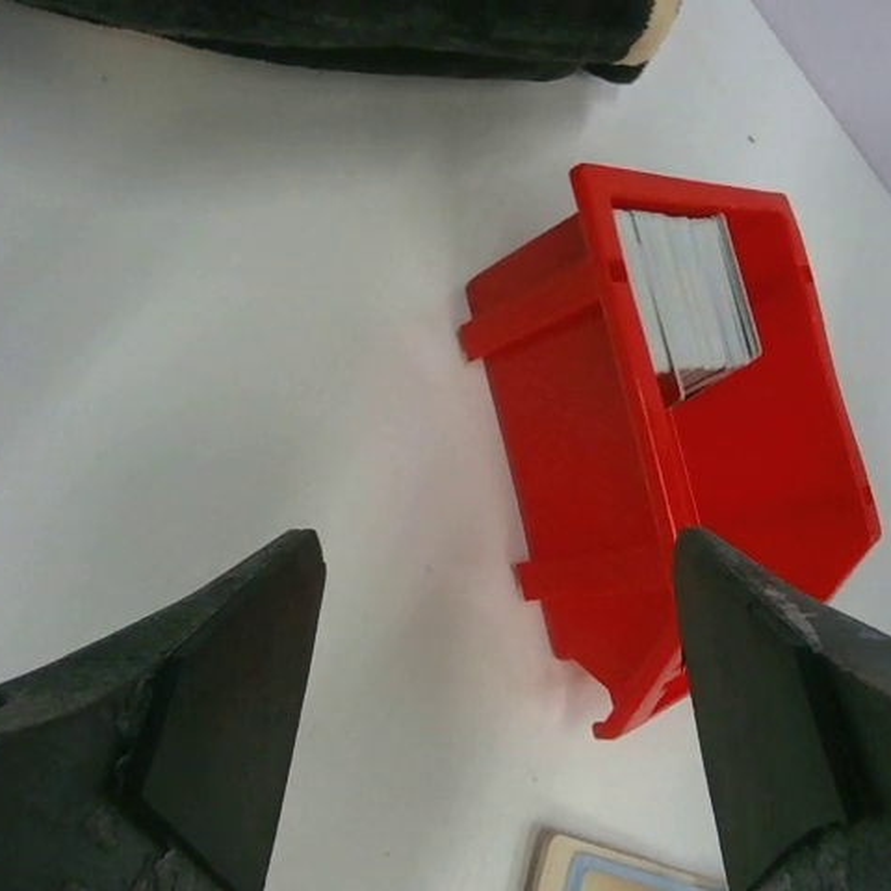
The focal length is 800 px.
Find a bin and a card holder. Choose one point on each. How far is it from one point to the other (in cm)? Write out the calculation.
Bin: pixel (674, 466), depth ≈ 23.5 cm
Card holder: pixel (567, 427), depth ≈ 26.5 cm
Difference in the image plane ≈ 3.2 cm
Depth difference = 26.5 - 23.5 = 3.0 cm
Straight-line distance = sqrt(difference in the image plane^2 + depth difference^2) = sqrt(3.2^2 + 3.0^2) = 4.4 cm
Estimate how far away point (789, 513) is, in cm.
32.1
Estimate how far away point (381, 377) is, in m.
0.273
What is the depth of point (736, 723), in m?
0.108
